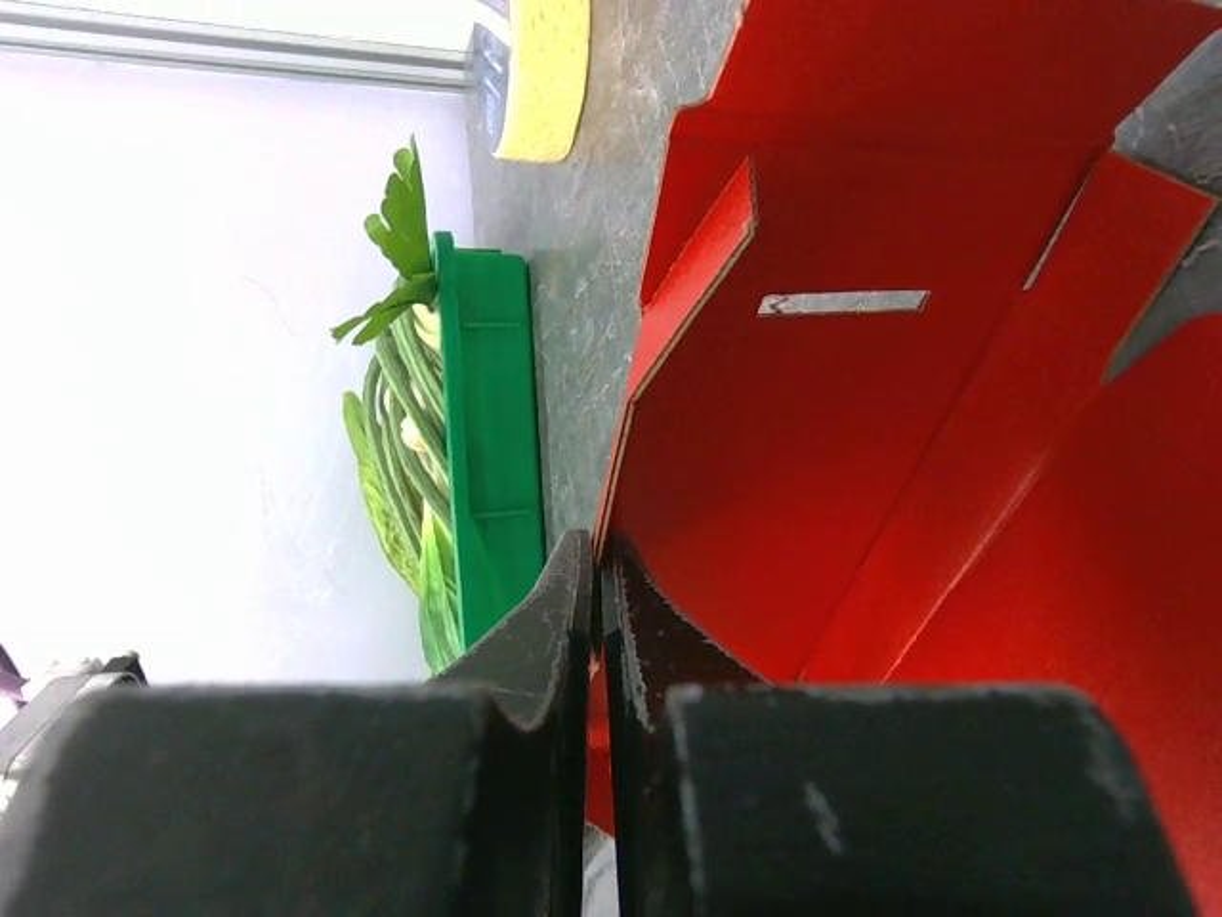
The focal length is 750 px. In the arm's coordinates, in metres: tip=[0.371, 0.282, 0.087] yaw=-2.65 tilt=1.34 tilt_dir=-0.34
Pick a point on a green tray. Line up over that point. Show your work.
Green tray: pixel (485, 291)
Spot straight below the gripper: (701, 542)
Offset right in the image ≈ -0.353 m
Offset up in the image ≈ 0.102 m
Image right, in the arm's axes = (cos(yaw), sin(yaw)) = (cos(-2.65), sin(-2.65)) = (-0.882, -0.472)
Image up, in the arm's axes = (-sin(yaw), cos(yaw)) = (0.472, -0.882)
Move = offset right × image right + offset up × image up = -0.353 × (-0.882, -0.472) + 0.102 × (0.472, -0.882) = (0.359, 0.077) m
Goal = tip + move = (0.371, 0.282) + (0.359, 0.077) = (0.730, 0.359) m
Length of the move = √(0.359² + 0.077²) = 0.367 m
Lined up before moving (within 0.02 m)? 0.367 ≥ 0.02, so no
